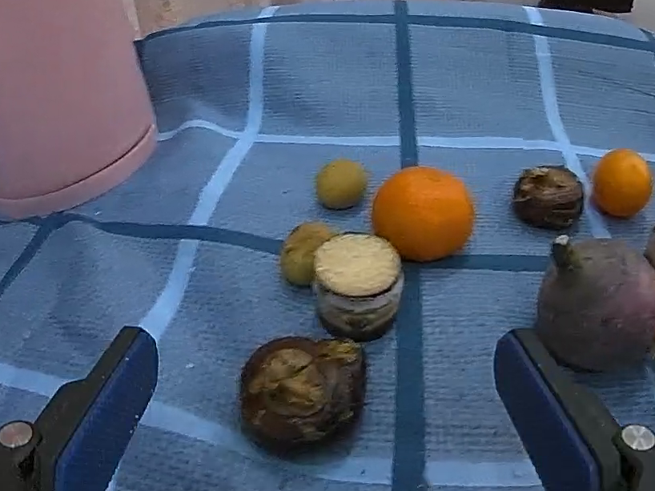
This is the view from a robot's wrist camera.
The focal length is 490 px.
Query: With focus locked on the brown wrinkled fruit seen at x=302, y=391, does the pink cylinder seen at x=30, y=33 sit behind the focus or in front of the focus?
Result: Behind the focus
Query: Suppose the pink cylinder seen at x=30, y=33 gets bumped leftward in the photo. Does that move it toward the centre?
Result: No
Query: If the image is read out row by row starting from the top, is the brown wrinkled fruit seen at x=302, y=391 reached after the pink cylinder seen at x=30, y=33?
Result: Yes
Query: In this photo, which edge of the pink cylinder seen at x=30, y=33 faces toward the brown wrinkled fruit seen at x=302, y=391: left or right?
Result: Right
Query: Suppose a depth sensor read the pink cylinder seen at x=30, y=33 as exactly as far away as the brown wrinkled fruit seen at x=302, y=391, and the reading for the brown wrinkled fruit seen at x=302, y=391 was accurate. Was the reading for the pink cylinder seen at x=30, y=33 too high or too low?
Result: Too low
